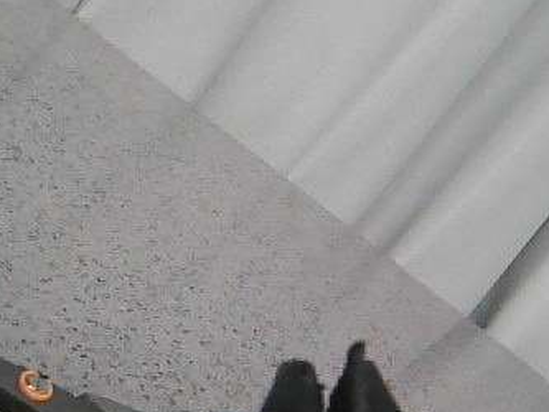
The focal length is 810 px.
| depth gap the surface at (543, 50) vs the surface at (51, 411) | 36.7cm |
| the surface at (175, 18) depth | 57.9cm |
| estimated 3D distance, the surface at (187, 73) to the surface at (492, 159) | 24.0cm |
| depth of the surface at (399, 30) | 58.7cm |
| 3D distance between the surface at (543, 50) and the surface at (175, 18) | 27.6cm |
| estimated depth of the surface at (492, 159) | 61.6cm |
